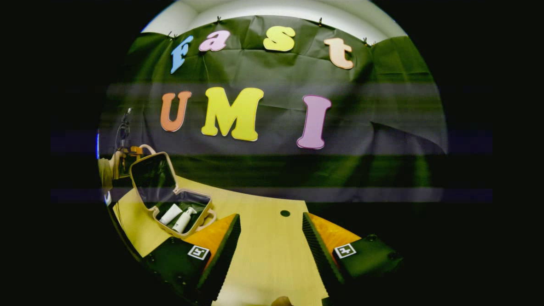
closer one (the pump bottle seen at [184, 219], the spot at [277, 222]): the pump bottle seen at [184, 219]
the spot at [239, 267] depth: 36.5 cm
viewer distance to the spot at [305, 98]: 75.4 cm
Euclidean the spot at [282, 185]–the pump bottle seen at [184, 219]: 59.8 cm
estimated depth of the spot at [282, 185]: 89.8 cm
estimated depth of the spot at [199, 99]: 80.6 cm
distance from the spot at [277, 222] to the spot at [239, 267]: 34.7 cm
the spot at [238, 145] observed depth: 84.1 cm
